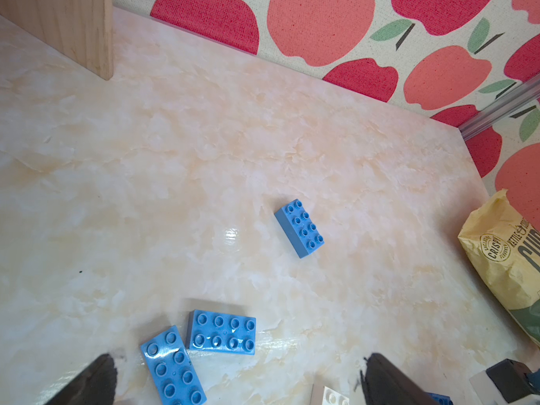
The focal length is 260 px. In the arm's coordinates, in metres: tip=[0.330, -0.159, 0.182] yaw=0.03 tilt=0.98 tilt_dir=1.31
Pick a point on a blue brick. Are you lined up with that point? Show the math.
Blue brick: at (165, 354)
Spot straight below the gripper: (172, 359)
Error right in the image ≈ -0.007 m
Error up in the image ≈ 0.003 m
Image right, in the arm's axes = (cos(yaw), sin(yaw)) = (cos(0.03), sin(0.03)) = (1.000, 0.030)
Image up, in the arm's axes = (-sin(yaw), cos(yaw)) = (-0.030, 1.000)
Move = error right * image right + error up * image up = -0.007 * (1.000, 0.030) + 0.003 * (-0.030, 1.000) = (-0.007, 0.003) m
Target = tip + move = (0.330, -0.159) + (-0.007, 0.003) = (0.323, -0.156) m
Distance to move = sqrt((-0.007)^2 + 0.003^2) = 0.008 m
Lined up (within 0.02 m)? 0.008 < 0.02, so yes
